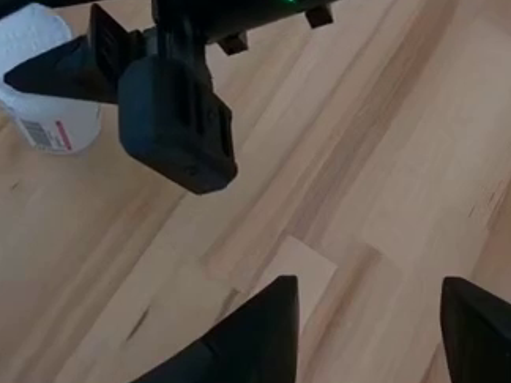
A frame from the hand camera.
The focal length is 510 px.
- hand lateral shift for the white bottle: left: 6.5 inches
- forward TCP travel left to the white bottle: 7.4 inches
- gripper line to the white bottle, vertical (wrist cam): up: 0.3 inches
